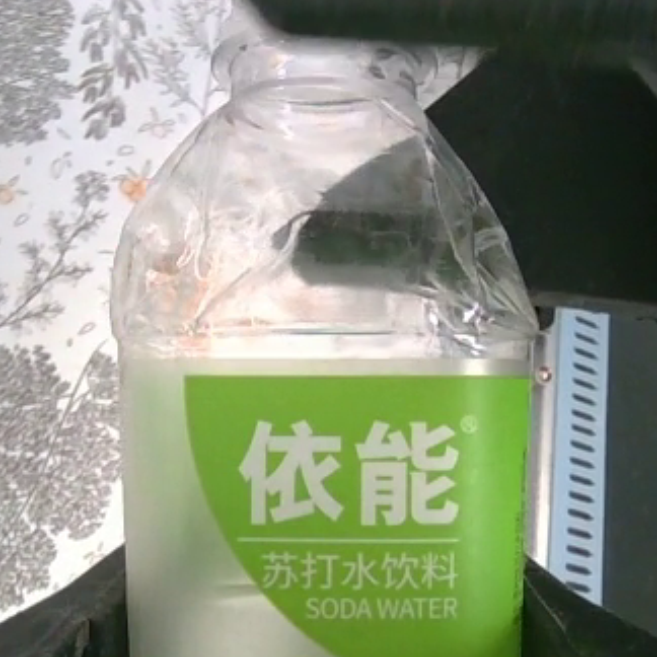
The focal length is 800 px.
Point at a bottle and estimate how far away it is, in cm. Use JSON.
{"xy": [327, 321], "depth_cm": 9.4}
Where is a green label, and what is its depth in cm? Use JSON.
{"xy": [361, 493], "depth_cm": 9.3}
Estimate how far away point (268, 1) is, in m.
0.06
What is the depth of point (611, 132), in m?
0.15
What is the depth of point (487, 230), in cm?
10.6
